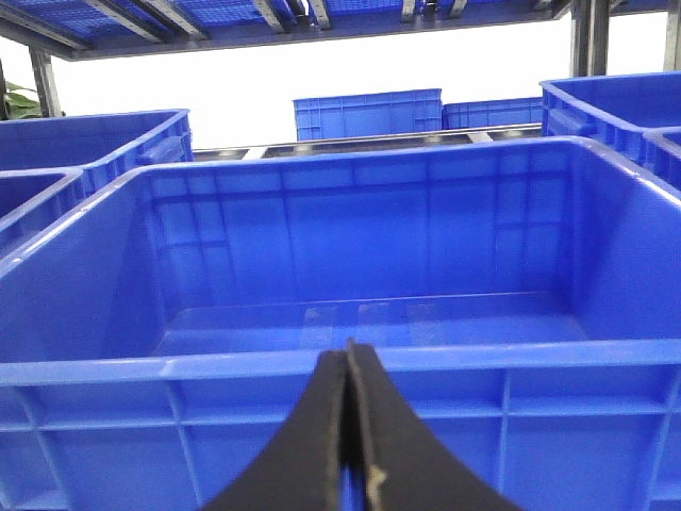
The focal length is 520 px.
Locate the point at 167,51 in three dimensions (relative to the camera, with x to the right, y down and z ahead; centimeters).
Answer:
(-67.3, -76.0, 209.4)

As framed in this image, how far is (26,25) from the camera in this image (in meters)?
1.718

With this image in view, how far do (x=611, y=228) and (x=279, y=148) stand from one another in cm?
86.5

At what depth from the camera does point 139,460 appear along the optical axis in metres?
0.240

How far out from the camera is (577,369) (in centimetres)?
20.9

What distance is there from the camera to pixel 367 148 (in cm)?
117.2

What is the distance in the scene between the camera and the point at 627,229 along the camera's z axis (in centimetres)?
38.9

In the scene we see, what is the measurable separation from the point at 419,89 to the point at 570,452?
138.5 centimetres

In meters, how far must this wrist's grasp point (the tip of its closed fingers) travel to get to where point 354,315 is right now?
0.417

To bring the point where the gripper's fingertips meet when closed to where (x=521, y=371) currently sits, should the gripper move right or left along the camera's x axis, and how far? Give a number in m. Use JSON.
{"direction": "right", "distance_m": 0.071}

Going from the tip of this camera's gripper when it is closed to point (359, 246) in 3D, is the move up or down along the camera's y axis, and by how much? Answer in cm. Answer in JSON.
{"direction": "up", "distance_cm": 2.9}

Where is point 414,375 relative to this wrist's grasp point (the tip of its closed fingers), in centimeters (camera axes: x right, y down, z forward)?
(2.8, 2.2, 9.7)

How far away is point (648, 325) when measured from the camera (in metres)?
0.365

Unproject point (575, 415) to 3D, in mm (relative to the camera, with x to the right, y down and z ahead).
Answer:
(97, 70, 216)

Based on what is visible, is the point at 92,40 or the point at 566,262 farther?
the point at 92,40

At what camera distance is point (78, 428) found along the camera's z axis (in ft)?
0.753

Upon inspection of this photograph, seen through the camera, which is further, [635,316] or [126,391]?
[635,316]

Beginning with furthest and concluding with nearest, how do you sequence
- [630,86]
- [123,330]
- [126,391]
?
[630,86], [123,330], [126,391]

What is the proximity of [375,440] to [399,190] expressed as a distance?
0.435 metres

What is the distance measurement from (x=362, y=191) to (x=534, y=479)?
1.037 feet

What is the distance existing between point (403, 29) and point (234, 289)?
174.4 cm

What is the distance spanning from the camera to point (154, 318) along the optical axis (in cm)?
51.2

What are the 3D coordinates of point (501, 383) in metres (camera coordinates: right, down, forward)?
(0.067, 0.057, 0.213)

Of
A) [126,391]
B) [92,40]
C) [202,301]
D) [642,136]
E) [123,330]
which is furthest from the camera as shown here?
[92,40]

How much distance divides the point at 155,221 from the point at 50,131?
17.66 inches

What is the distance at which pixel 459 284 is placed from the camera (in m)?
0.541

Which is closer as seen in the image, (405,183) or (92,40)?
(405,183)
